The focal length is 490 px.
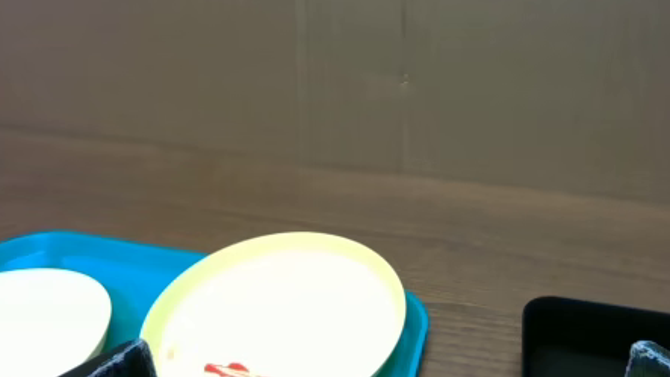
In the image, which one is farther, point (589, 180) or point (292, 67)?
point (292, 67)

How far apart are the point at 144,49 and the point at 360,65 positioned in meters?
0.329

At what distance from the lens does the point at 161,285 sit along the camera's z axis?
44.3 cm

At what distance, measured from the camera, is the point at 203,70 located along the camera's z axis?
0.711 meters

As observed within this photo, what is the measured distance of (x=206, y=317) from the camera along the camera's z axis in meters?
0.385

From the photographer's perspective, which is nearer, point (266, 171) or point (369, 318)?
point (369, 318)

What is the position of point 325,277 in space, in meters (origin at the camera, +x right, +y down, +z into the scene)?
(-0.007, 0.074, 0.412)

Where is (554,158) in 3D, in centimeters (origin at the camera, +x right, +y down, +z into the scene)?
(26.7, -3.7, 57.2)

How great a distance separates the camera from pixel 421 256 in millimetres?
467

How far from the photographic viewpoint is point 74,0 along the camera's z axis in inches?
29.44

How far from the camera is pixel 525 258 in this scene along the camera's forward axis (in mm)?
455

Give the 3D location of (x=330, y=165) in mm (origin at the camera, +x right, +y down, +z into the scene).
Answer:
(-5, -32, 690)

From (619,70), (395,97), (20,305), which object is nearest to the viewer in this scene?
(20,305)

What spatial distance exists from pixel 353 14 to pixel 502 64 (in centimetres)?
19.1

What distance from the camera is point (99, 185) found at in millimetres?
657

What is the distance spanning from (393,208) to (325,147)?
0.165 metres

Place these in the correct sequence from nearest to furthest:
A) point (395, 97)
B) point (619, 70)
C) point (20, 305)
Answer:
point (20, 305) → point (619, 70) → point (395, 97)

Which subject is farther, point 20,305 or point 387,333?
point 20,305

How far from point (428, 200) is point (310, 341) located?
0.892 feet

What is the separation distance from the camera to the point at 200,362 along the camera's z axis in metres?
0.345

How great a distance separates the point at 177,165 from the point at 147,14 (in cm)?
21.5

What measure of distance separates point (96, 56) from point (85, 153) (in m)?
0.147

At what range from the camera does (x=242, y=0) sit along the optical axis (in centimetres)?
64.9
